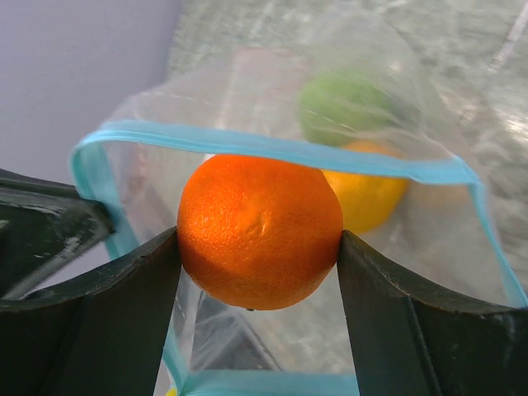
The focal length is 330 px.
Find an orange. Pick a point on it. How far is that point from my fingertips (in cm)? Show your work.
Where the fingertips would meet: at (258, 236), depth: about 14.9 cm
Orange: at (261, 219), depth: about 12.2 cm
Ahead = object depth - fingertip depth = 12.2 - 14.9 = -2.7 cm
Right of the fingertips: about 0.2 cm
Down from the fingertips: about -1.0 cm
Straight-line distance = sqrt(ahead^2 + right^2 + down^2) = sqrt((-2.7)^2 + 0.2^2 + (-1.0)^2) = 2.9 cm
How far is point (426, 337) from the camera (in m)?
0.061
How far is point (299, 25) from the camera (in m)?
0.342
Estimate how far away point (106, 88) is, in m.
0.568
